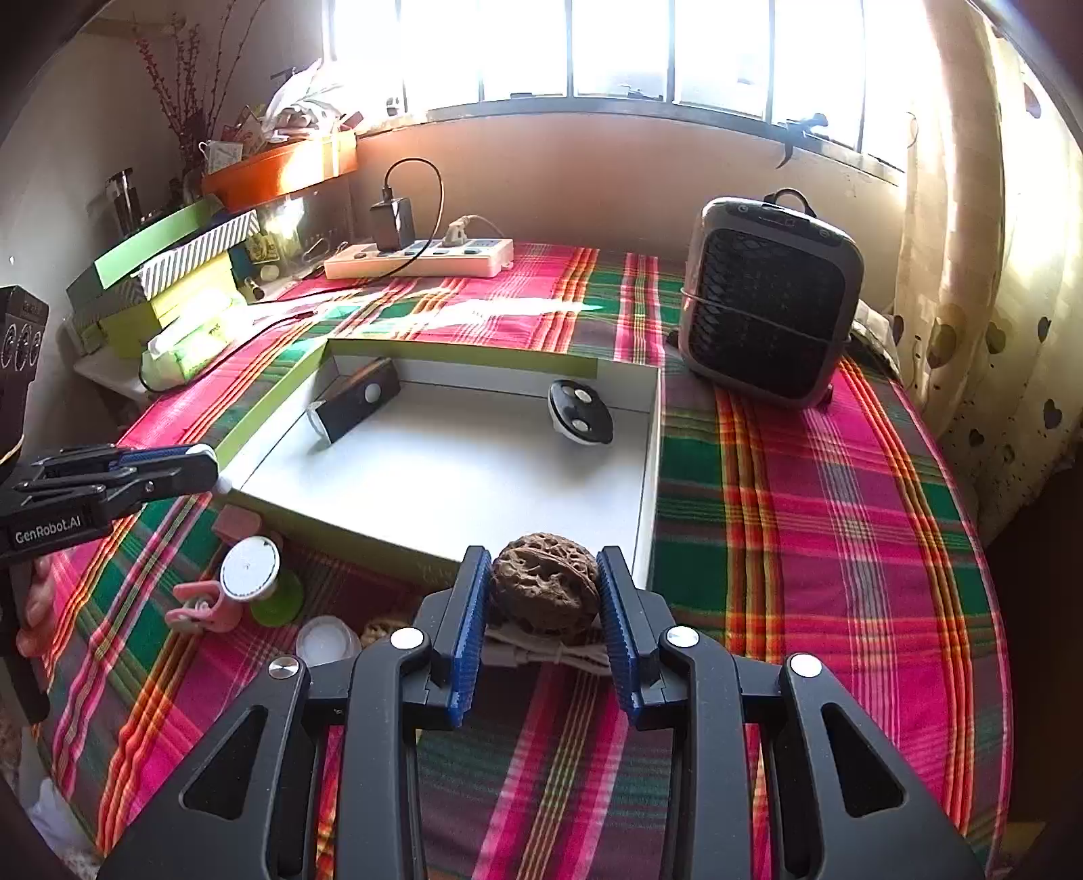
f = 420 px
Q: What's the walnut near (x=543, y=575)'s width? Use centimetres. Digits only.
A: 2.7
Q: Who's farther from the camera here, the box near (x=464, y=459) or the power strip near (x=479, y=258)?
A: power strip
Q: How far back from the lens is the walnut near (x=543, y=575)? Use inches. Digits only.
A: 4.2
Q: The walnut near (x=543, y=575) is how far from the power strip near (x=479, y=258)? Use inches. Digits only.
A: 16.1
